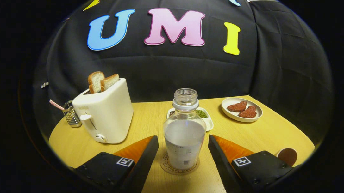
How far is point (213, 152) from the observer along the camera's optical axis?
10.4 cm

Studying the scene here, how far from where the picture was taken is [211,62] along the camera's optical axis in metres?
0.57

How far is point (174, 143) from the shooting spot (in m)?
0.11

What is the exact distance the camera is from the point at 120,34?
0.40 m

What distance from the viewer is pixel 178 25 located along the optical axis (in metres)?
0.44

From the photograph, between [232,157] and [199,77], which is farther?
[199,77]

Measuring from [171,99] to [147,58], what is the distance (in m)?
0.30

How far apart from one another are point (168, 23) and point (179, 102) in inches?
21.97

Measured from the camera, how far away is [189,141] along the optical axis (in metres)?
0.11

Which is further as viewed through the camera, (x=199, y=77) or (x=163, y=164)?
(x=199, y=77)

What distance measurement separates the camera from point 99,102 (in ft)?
0.58

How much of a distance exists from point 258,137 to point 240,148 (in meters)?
0.24

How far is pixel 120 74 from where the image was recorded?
19.43 inches

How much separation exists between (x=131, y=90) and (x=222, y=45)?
644mm

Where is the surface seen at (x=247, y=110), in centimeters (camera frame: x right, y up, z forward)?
(30.5, -7.0, 33.7)

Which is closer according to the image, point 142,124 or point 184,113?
point 184,113

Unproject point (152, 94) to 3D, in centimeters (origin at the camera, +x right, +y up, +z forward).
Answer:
(-10.9, 1.0, 57.8)
